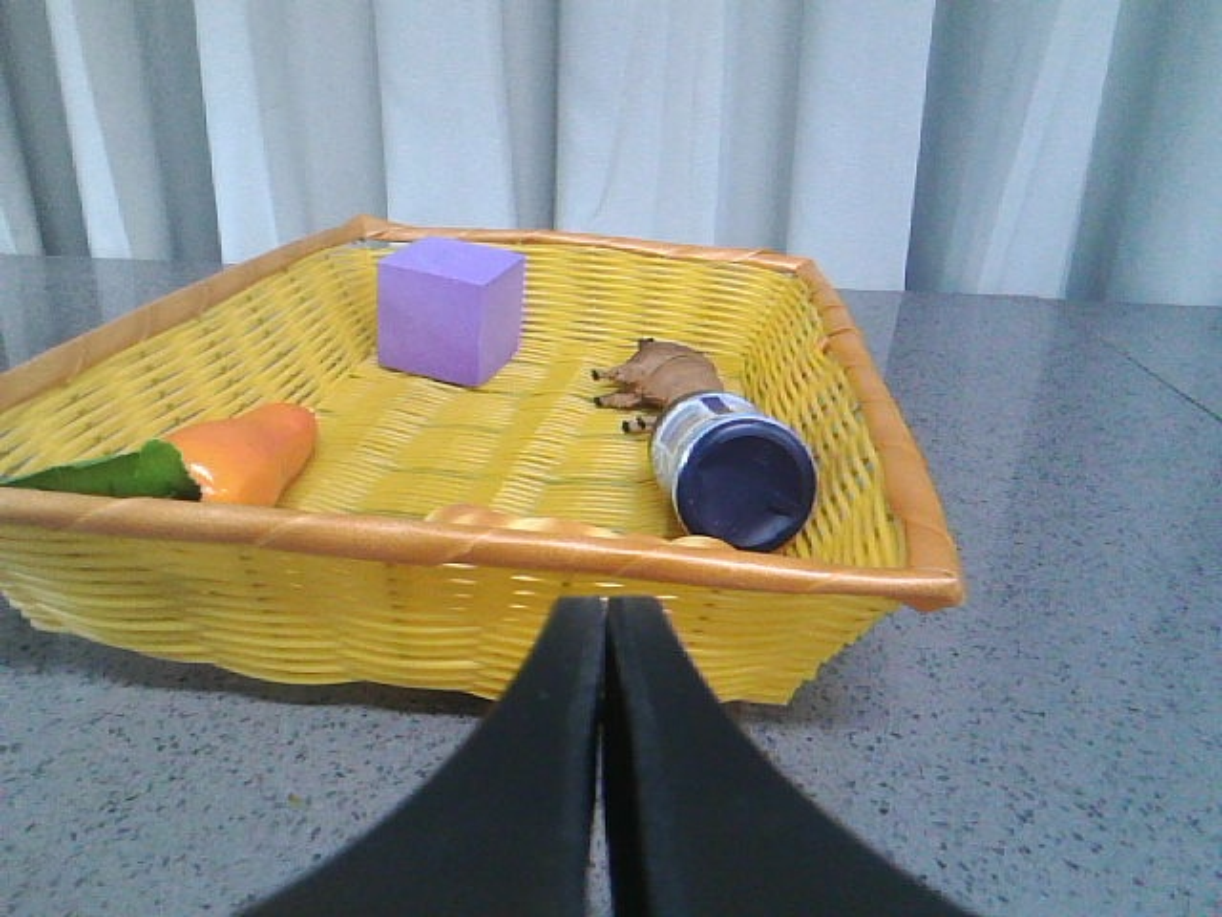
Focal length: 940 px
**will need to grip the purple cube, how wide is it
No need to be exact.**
Roughly 3 in.

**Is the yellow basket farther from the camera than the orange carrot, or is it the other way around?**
Farther: the orange carrot

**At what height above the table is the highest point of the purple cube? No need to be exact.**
It reaches 3 in.

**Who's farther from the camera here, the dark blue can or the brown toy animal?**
The brown toy animal sits farther back.

